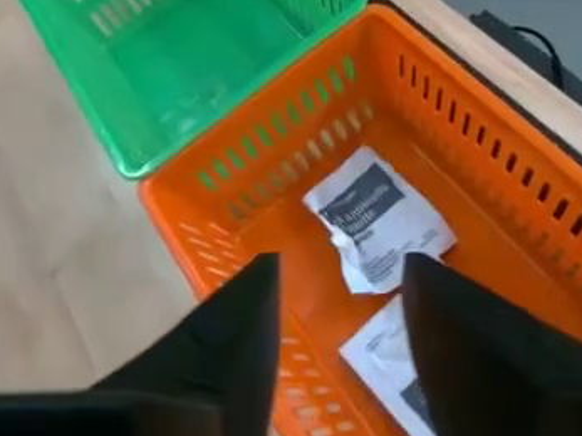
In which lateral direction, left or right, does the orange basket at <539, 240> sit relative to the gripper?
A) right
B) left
A
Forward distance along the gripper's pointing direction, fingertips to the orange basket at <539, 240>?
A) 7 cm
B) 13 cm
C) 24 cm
A
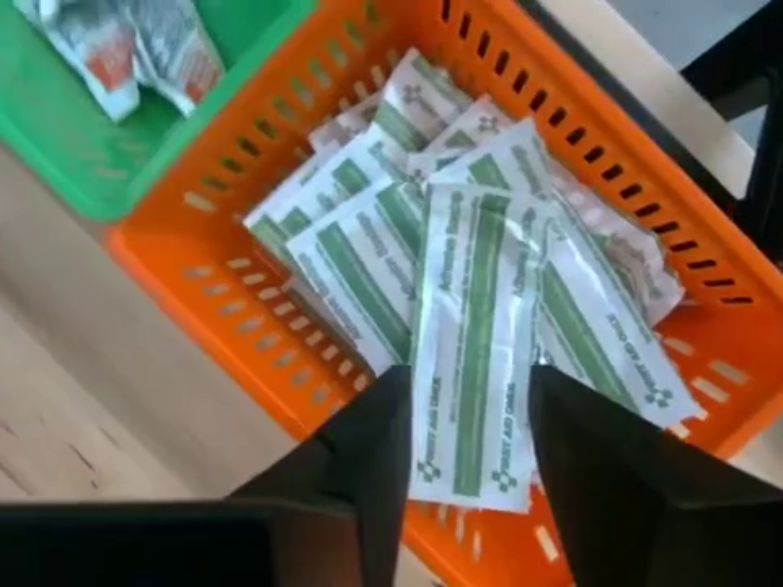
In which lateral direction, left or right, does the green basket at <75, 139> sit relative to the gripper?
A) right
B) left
B
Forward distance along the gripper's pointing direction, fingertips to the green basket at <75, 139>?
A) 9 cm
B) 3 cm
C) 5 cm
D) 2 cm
C
